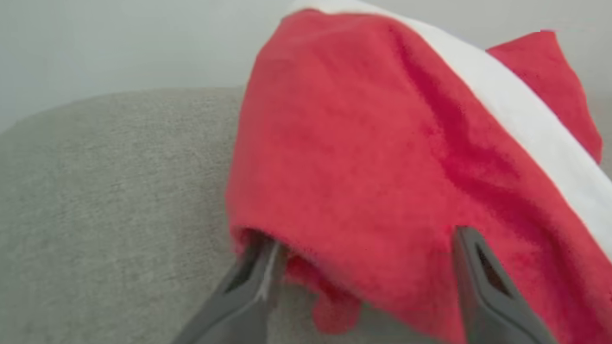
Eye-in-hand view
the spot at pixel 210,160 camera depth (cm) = 17.6
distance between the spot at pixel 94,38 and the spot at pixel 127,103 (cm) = 17.6
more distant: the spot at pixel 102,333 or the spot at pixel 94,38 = spot at pixel 94,38
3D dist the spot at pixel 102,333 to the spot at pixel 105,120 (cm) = 10.6
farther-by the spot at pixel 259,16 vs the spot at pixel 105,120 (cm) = 17.8
